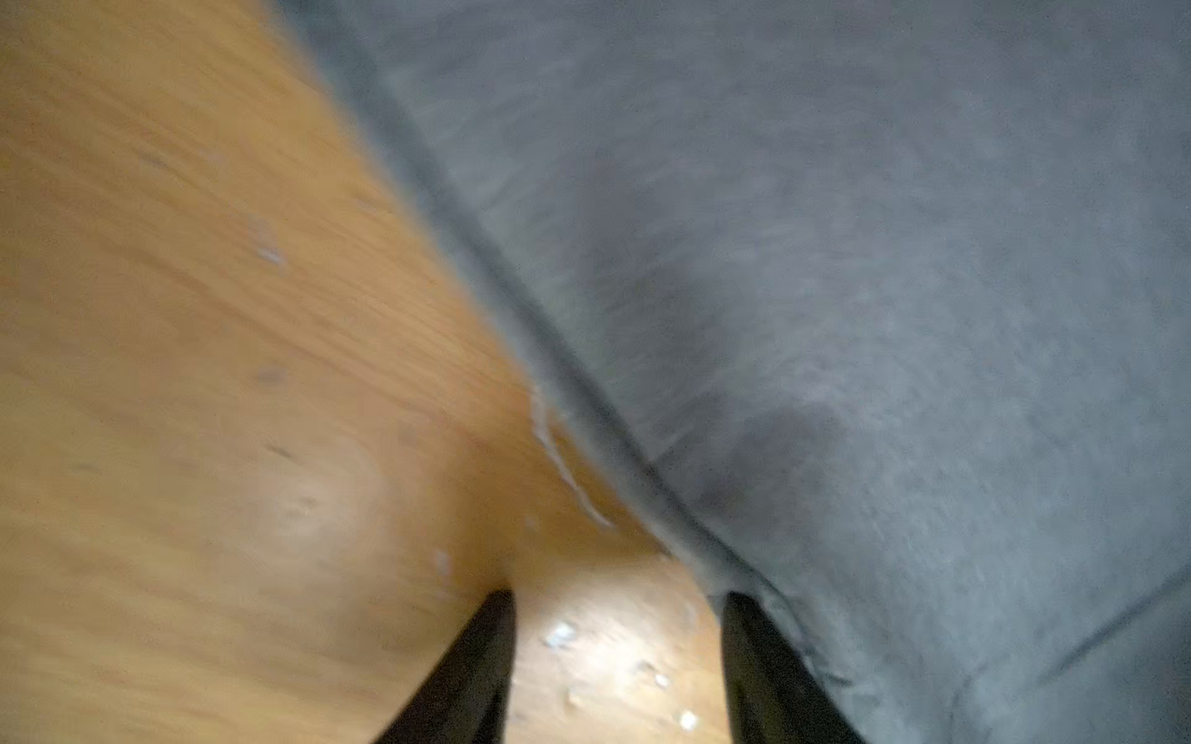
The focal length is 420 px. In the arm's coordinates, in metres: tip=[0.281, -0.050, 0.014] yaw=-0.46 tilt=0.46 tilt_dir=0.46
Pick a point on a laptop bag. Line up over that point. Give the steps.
Laptop bag: pixel (903, 322)
Spot straight below the gripper: (588, 582)
Gap right in the picture ≈ 0.064 m
Gap up in the picture ≈ 0.060 m
Picture right, in the arm's axes = (cos(yaw), sin(yaw)) = (cos(-0.46), sin(-0.46)) = (0.896, -0.444)
Picture up, in the arm's axes = (-sin(yaw), cos(yaw)) = (0.444, 0.896)
Move = gap right * picture right + gap up * picture up = 0.064 * (0.896, -0.444) + 0.060 * (0.444, 0.896) = (0.084, 0.025) m
Goal = tip + move = (0.281, -0.050) + (0.084, 0.025) = (0.365, -0.025) m
Distance to move = sqrt(0.084^2 + 0.025^2) = 0.088 m
Lined up already (within 0.02 m)? 0.088 >= 0.02, so no
